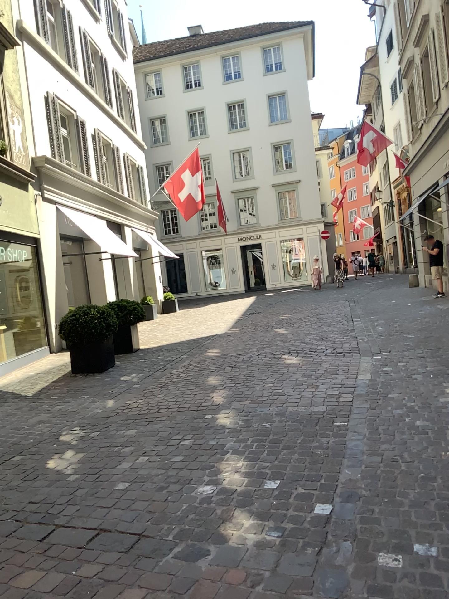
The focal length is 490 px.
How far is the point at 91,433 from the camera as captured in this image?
4.38 metres

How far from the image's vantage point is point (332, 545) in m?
2.24

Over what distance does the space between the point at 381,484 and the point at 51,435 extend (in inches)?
118

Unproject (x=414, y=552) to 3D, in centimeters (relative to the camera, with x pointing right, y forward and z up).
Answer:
(81, 213, -110)

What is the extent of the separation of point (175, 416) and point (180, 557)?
7.40 ft

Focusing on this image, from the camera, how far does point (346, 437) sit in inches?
139

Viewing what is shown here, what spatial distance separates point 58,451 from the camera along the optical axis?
13.1ft

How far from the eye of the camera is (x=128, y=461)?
3553mm

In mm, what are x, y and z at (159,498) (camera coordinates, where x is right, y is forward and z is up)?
(-387, 2883, -1169)

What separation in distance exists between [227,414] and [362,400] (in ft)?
3.96

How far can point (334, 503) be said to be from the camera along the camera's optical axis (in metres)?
2.61

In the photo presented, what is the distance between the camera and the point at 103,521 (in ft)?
8.82

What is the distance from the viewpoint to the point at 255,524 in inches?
97.6

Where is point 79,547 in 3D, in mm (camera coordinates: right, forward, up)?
(-725, 2457, -1240)

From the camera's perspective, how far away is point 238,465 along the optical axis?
323 centimetres
